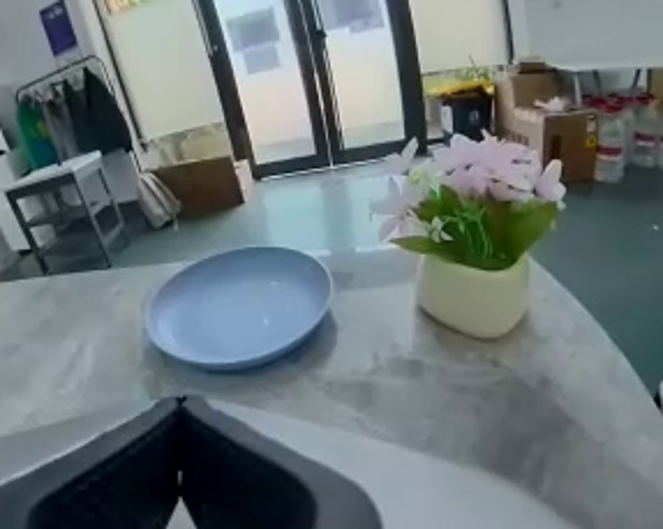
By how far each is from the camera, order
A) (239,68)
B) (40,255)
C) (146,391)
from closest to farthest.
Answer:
(146,391) → (40,255) → (239,68)

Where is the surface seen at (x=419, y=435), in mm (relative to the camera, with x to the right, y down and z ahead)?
(79, 140, 296)

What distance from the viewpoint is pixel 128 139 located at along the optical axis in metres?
2.204

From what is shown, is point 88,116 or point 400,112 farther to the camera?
point 400,112

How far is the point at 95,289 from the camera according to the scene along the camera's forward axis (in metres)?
0.522

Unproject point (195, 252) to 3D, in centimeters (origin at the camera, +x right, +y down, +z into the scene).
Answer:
(-85.2, -6.5, 211.1)

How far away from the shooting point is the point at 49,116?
1.969 m

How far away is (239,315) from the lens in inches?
17.66

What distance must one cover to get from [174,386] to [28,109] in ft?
9.874

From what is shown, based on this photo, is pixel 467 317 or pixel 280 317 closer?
pixel 467 317

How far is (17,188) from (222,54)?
196.5cm

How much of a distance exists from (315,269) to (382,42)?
2.810 m

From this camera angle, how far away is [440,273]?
15.18 inches

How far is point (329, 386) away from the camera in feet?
1.138

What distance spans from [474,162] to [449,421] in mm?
229

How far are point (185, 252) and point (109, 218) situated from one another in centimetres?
75.7

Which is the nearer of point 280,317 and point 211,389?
point 211,389

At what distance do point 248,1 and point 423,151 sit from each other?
6.309 feet

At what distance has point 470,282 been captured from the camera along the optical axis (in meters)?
0.363

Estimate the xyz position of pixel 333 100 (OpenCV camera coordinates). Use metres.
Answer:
(0.083, -1.342, 2.814)

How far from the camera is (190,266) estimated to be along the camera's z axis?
0.499 metres

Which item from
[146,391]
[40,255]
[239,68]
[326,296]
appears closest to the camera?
[146,391]

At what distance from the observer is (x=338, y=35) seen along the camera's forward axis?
100.78 inches
